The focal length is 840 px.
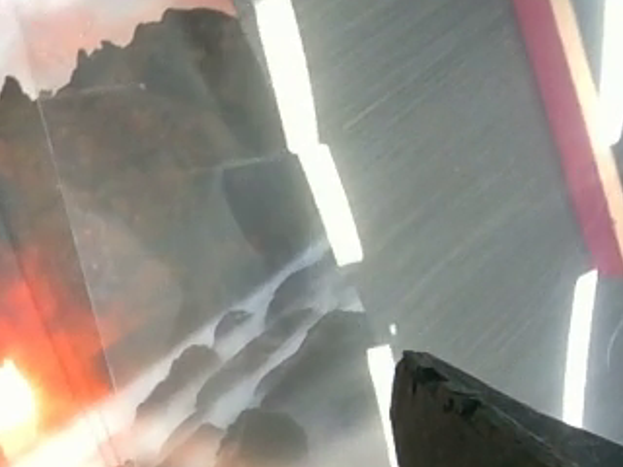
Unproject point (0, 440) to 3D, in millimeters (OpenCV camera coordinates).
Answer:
(-102, 68, 262)

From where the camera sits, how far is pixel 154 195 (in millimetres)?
297

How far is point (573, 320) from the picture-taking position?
1.567 feet

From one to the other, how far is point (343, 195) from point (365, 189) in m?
0.014

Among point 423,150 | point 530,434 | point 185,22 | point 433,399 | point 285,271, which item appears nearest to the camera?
point 530,434

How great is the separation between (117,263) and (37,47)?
7.8 cm

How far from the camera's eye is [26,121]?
263mm

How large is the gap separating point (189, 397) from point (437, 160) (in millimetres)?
165

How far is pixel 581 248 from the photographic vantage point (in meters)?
0.478

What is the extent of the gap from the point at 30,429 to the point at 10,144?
0.095 metres

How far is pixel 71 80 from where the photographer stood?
10.76 inches

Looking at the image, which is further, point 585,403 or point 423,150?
point 585,403

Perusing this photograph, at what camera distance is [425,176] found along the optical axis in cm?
39.7

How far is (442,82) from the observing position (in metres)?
0.401

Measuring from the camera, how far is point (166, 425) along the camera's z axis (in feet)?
1.001

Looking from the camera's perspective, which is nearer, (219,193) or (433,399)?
(433,399)

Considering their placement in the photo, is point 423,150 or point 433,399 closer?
point 433,399

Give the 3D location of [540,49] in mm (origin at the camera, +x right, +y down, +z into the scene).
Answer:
(110, -91, 445)

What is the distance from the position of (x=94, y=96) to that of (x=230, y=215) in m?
0.071

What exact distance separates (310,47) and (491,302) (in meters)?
0.164

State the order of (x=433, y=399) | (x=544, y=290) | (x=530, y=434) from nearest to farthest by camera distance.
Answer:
(x=530, y=434) → (x=433, y=399) → (x=544, y=290)

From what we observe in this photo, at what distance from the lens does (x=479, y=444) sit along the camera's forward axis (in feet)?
0.367

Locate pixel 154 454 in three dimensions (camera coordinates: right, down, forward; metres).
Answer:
(-0.058, 0.081, 0.302)
